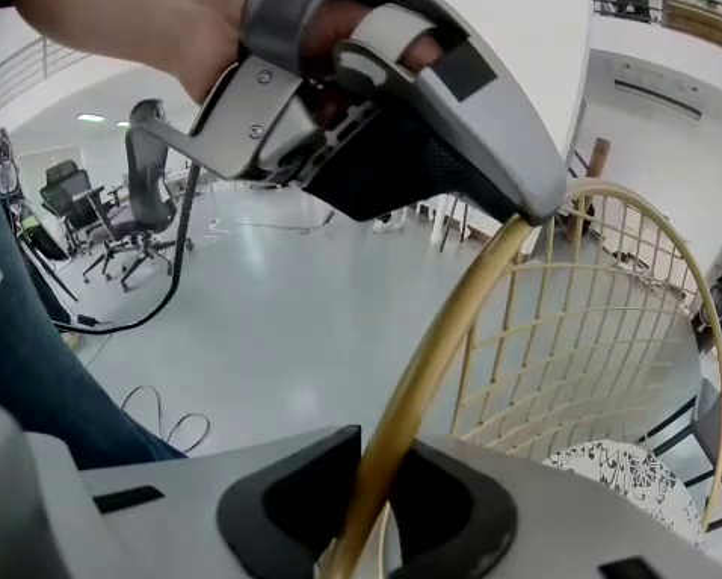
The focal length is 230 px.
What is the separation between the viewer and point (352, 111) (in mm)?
110

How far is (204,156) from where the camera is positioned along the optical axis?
93 mm

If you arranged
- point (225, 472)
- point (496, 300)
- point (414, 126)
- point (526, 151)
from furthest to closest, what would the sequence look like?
point (496, 300) > point (414, 126) > point (526, 151) > point (225, 472)

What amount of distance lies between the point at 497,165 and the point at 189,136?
14.2 cm

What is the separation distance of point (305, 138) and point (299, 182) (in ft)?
0.122

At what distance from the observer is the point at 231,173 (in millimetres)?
97

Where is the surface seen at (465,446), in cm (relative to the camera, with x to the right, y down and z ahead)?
(3.2, 4.7, 5.5)

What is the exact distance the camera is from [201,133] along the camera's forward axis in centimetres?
8.9

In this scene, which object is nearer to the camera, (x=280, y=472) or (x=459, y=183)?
(x=280, y=472)

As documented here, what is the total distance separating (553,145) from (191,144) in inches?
6.55

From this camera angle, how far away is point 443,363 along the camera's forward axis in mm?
62

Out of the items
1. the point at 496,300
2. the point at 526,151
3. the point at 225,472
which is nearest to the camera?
the point at 225,472

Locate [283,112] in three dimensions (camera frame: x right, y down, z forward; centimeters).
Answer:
(-3.6, -8.1, 8.9)

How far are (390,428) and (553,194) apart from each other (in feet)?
0.386

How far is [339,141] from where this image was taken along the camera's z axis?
0.117 m

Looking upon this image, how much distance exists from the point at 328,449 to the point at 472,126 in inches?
4.83

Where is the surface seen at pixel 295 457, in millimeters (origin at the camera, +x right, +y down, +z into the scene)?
(-19, 45, 52)

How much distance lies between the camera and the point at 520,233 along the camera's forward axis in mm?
78

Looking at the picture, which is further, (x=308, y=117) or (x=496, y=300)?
(x=496, y=300)

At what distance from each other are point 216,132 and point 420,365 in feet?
0.435

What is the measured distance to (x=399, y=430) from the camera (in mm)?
58

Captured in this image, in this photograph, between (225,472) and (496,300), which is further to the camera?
(496,300)

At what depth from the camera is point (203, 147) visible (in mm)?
91
